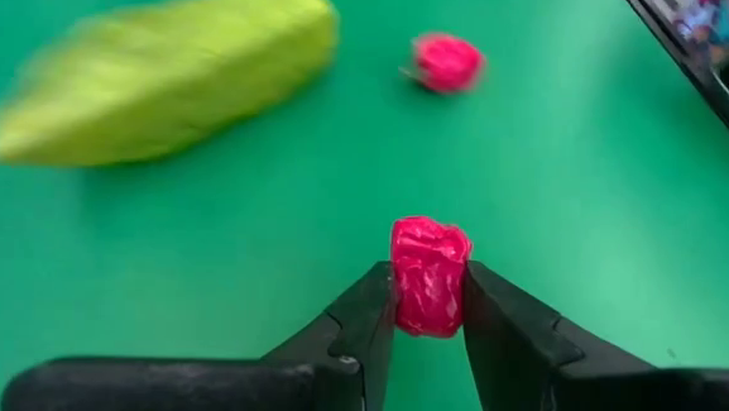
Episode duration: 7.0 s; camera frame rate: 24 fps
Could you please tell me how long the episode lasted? The episode lasted 7.0 seconds.
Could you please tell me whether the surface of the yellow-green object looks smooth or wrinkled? Somewhat wrinkled
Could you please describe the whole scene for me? A black two-fingered gripper is over a plain green surface, with a shiny pinkish-red item between its fingertips. A similar pinkish-red item and a larger yellow-green object lie further away, looking a little blurry. Part of a dark-edged object shows in the top right corner.
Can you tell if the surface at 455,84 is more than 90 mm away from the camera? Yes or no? yes
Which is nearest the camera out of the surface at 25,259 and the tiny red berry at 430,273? The tiny red berry at 430,273 is closest.
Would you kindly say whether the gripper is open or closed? Closed around an object
